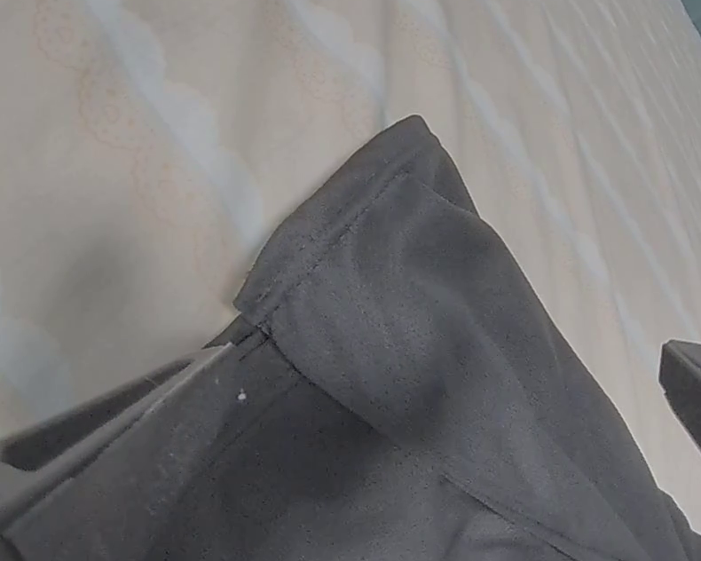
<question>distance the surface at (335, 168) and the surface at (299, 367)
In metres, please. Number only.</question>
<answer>0.074</answer>
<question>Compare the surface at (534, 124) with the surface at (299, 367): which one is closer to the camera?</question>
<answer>surface at (299, 367)</answer>
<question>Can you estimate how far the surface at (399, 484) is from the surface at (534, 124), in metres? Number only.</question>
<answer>0.216</answer>
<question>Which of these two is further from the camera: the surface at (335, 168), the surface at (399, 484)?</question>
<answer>surface at (335, 168)</answer>
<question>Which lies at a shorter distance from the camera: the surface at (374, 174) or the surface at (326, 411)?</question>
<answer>surface at (326, 411)</answer>
